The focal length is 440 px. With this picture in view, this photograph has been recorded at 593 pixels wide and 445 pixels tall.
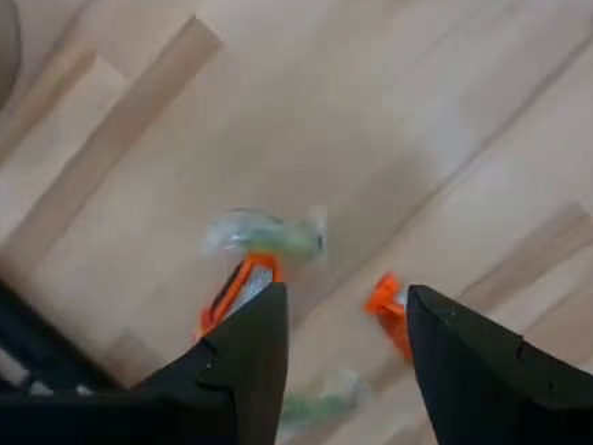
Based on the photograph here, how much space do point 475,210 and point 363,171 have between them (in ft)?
0.223

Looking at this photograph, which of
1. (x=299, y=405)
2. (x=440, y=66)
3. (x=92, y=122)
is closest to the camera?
(x=440, y=66)

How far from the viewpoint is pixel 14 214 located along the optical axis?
0.275 m

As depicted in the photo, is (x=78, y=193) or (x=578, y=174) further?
(x=78, y=193)

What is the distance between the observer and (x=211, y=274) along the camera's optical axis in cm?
27.2

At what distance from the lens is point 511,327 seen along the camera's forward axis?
0.262 meters

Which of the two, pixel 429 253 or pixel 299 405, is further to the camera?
pixel 299 405

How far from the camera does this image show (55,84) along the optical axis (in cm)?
25.7

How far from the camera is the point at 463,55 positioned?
0.773ft

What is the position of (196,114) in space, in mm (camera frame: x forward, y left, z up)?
(254, 57, 61)

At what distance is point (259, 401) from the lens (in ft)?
0.237

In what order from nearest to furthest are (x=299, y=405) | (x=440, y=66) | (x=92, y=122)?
(x=440, y=66) < (x=92, y=122) < (x=299, y=405)

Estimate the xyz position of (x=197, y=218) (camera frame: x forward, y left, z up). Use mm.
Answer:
(266, 58, 2)

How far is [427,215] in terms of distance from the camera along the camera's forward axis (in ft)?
0.833

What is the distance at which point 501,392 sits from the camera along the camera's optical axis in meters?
0.063

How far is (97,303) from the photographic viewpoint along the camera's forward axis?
0.282 meters

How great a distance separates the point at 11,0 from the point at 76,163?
9.4 cm

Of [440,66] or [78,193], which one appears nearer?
[440,66]

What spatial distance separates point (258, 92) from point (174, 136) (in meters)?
0.055

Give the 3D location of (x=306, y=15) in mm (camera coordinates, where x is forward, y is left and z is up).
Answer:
(239, -5, 111)

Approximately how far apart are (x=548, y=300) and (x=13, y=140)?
332 millimetres

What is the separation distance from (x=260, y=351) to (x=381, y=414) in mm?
239

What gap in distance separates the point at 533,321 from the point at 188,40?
0.258m
